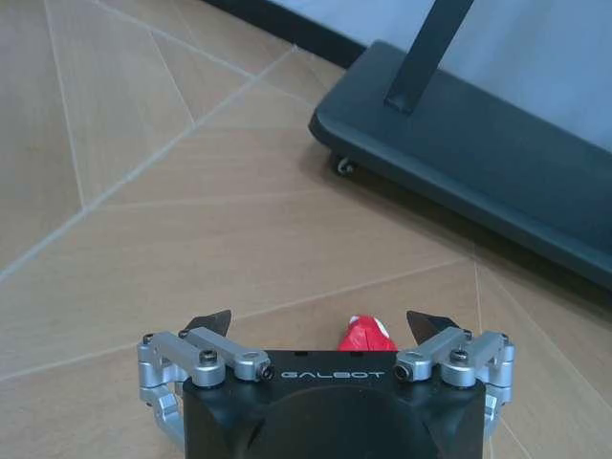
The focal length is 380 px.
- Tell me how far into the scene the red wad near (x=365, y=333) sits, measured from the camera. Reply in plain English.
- The red wad near (x=365, y=333) sits about 295 millimetres away.
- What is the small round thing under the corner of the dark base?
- A caster wheel
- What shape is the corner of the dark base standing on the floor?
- The corner of the dark base is rounded.
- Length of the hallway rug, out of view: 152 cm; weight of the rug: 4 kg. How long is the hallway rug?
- The hallway rug is 152 cm long.
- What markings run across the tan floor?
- Pale straight lines
